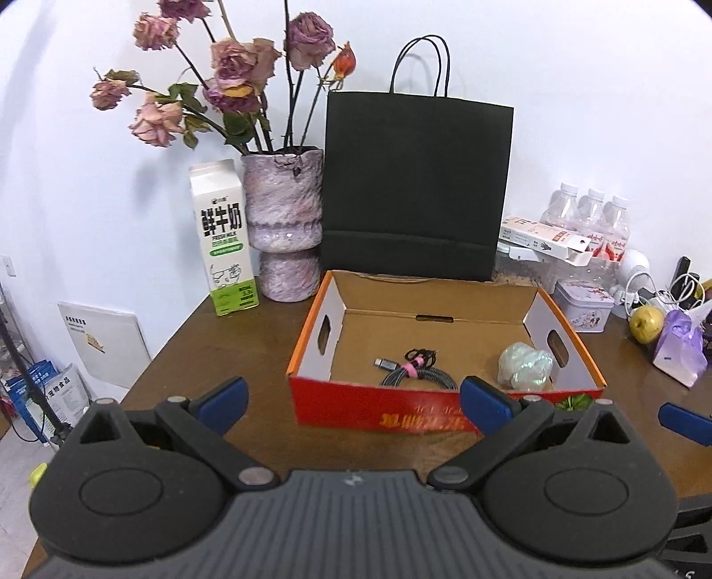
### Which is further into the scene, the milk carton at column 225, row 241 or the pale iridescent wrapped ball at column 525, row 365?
The milk carton.

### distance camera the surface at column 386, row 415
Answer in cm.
29.6 cm.

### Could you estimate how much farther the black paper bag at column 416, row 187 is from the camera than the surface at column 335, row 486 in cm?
36.4 cm.

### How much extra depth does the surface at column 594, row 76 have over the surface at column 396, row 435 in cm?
5.7 cm.

